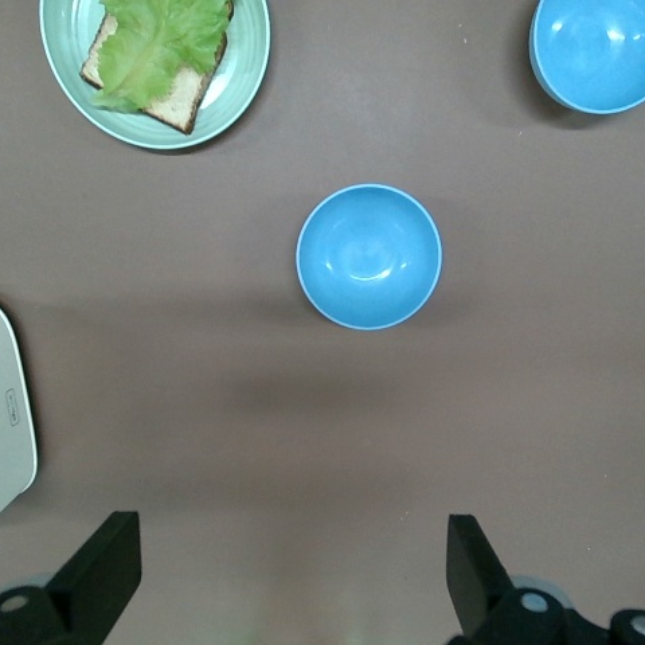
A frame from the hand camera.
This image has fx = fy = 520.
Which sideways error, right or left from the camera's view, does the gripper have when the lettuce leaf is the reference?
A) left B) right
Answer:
B
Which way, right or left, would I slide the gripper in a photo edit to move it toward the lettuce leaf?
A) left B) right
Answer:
A
